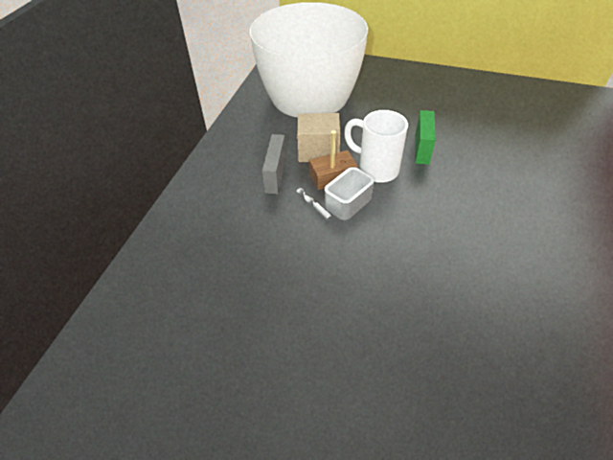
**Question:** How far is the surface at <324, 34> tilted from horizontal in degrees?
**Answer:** 80°

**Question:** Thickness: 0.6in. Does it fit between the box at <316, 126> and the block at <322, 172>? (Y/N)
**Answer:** N

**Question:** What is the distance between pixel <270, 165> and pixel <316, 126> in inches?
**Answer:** 4.4in

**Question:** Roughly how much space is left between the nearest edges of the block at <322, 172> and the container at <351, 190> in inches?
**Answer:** 0.3in

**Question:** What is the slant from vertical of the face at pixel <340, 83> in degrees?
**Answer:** 11°

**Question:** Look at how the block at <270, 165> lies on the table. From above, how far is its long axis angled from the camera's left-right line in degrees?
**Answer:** 83°

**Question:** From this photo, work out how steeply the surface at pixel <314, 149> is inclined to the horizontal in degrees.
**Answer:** 90°

